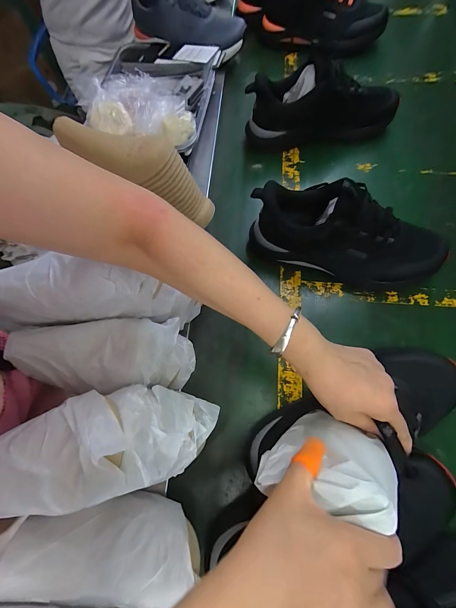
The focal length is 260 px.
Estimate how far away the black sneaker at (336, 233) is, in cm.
42.4
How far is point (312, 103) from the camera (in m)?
0.50
